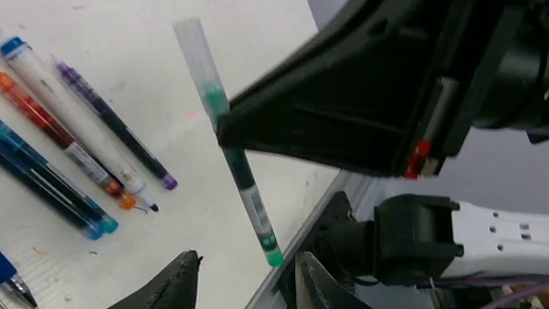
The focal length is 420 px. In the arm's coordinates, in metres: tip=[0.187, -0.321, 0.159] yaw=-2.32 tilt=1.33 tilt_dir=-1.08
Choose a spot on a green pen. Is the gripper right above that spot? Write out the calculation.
Green pen: pixel (189, 32)
Going straight down, the gripper lands at: (46, 284)
Gap right in the picture: about -0.028 m (measured in the arm's xy plane; from this camera angle, the point appears right of the landing spot)
Gap up in the picture: about 0.085 m
Picture right, in the arm's axes = (cos(yaw), sin(yaw)) = (cos(-2.32), sin(-2.32)) = (-0.681, -0.732)
Picture up, in the arm's axes = (-sin(yaw), cos(yaw)) = (0.732, -0.681)
Move = gap right * picture right + gap up * picture up = -0.028 * (-0.681, -0.732) + 0.085 * (0.732, -0.681) = (0.081, -0.037) m
Goal = tip + move = (0.187, -0.321) + (0.081, -0.037) = (0.268, -0.358) m
Length of the move = sqrt(0.081^2 + (-0.037)^2) = 0.089 m
Lined up (within 0.02 m)? 0.089 >= 0.02, so no
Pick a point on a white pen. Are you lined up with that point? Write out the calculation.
White pen: pixel (21, 58)
Going straight down, the gripper lands at: (46, 284)
Gap right in the picture: about -0.042 m
Gap up in the picture: about 0.120 m
Picture right, in the arm's axes = (cos(yaw), sin(yaw)) = (cos(-2.32), sin(-2.32)) = (-0.681, -0.732)
Picture up, in the arm's axes = (-sin(yaw), cos(yaw)) = (0.732, -0.681)
Move = gap right * picture right + gap up * picture up = -0.042 * (-0.681, -0.732) + 0.120 * (0.732, -0.681) = (0.116, -0.051) m
Goal = tip + move = (0.187, -0.321) + (0.116, -0.051) = (0.303, -0.372) m
Length of the move = sqrt(0.116^2 + (-0.051)^2) = 0.127 m
Lined up (within 0.02 m)? 0.127 >= 0.02, so no
